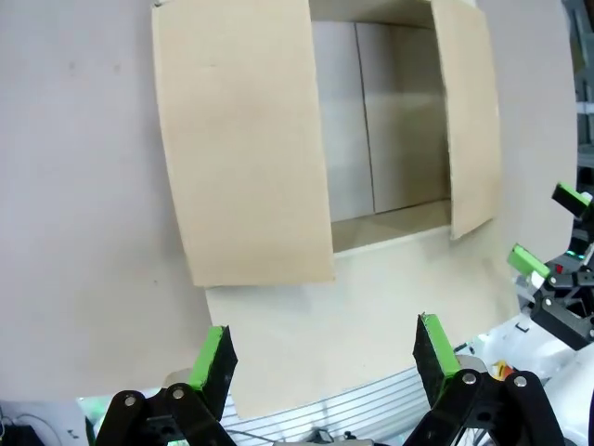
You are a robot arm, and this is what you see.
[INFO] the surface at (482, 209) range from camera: 32 centimeters.
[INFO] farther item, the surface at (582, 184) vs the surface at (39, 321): The surface at (582, 184).
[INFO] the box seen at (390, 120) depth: 40 centimeters.
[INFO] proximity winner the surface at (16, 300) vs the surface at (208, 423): The surface at (208, 423).
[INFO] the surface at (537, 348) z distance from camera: 52 centimeters.
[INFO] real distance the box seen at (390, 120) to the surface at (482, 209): 16 centimeters.
